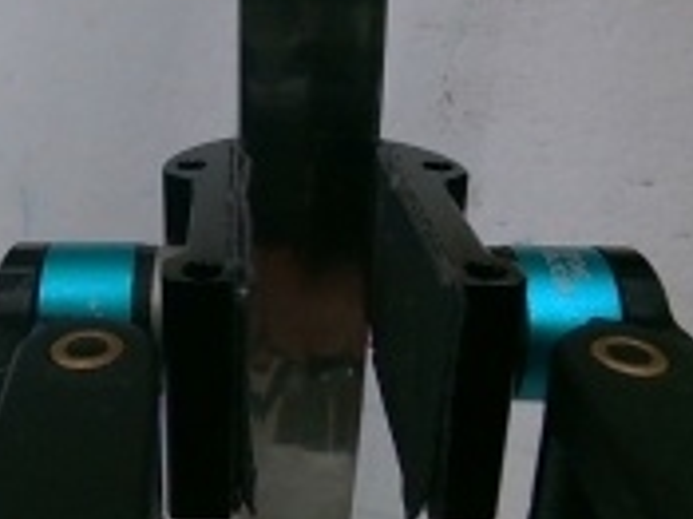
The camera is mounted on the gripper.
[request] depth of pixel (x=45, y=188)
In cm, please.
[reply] Approximately 19.3 cm.
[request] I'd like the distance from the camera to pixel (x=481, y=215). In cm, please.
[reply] It's about 19.7 cm away.
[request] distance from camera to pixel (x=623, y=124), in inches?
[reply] 8.1 in from the camera.
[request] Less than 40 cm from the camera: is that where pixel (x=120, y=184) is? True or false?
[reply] true
